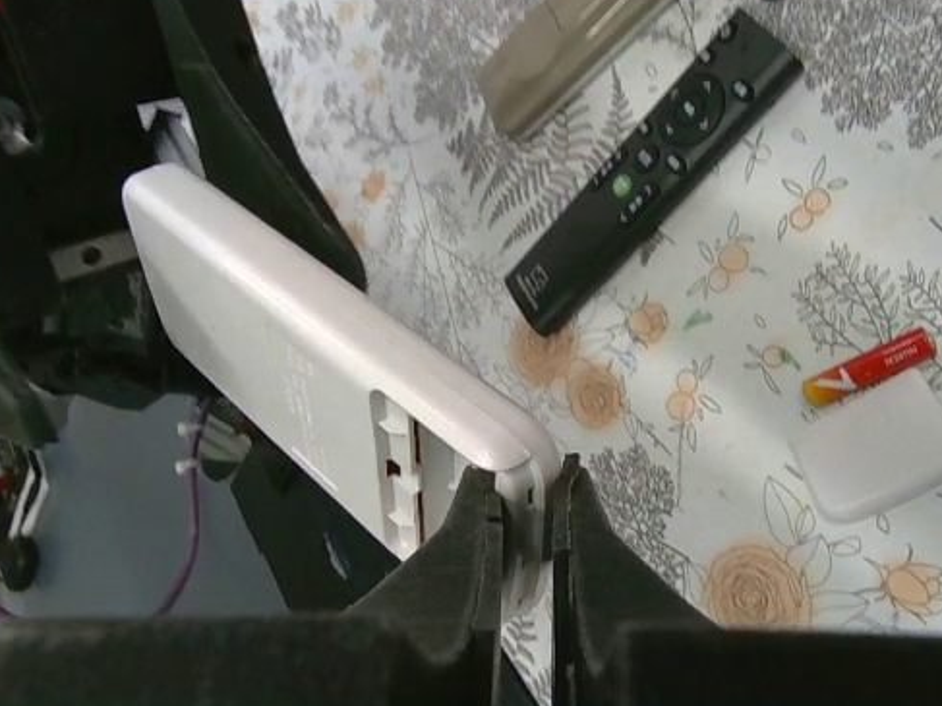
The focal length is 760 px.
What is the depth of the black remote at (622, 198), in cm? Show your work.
True span: about 14.7 cm
Endpoints: (522, 308), (773, 36)
Span in the image = sqrt((773 - 522)^2 + (308 - 36)^2) = 370 px
Depth = focal length * true span / span in the image = 760 * 14.7 / 370 = 30.2 cm
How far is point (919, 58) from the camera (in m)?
0.258
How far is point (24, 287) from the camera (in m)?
0.212
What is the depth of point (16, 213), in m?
0.207
